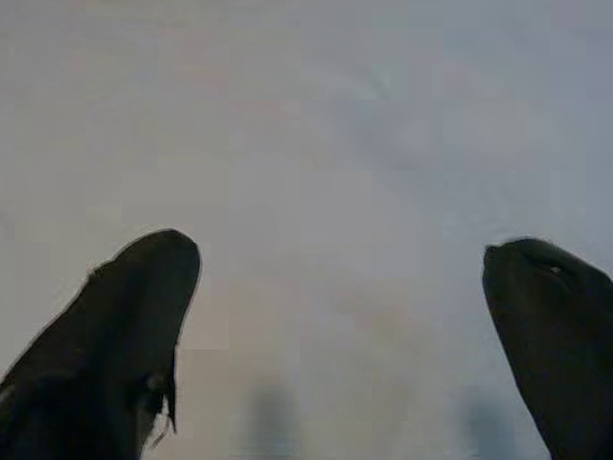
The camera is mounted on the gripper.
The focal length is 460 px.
### Compute the depth of the spot at (233, 29) in camera coordinates.
0.383 m

### Estimate the true distance between the spot at (602, 297) and the spot at (285, 39).
0.335 m

### What's the z-distance of the spot at (592, 441) from the camera?
0.068 m

